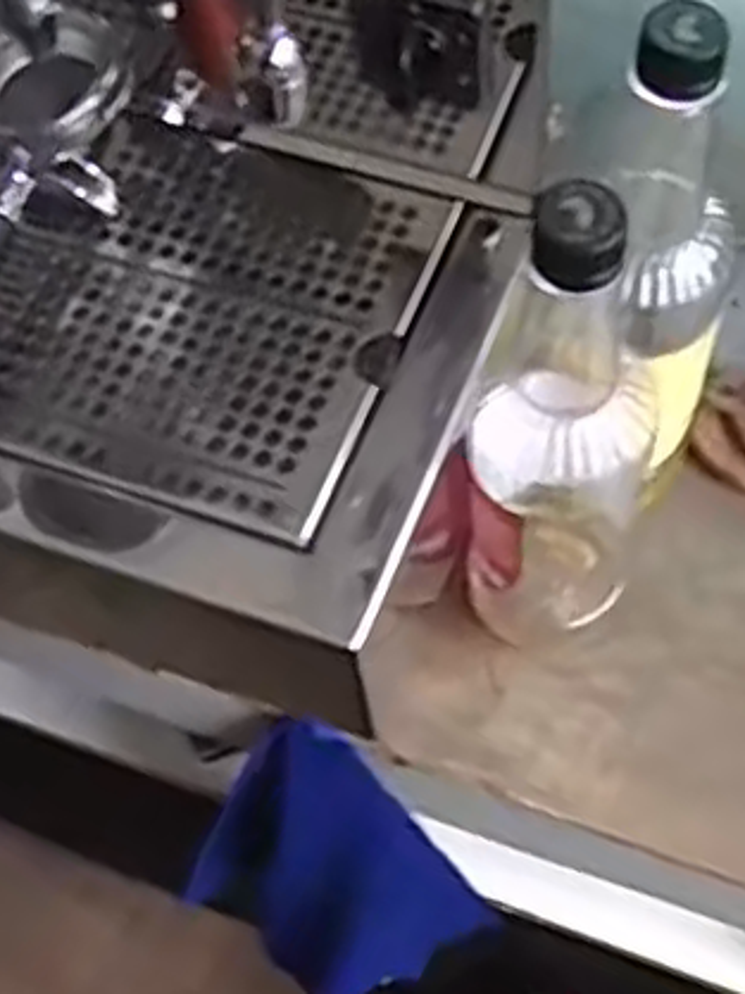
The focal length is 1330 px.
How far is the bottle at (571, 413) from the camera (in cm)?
53.1
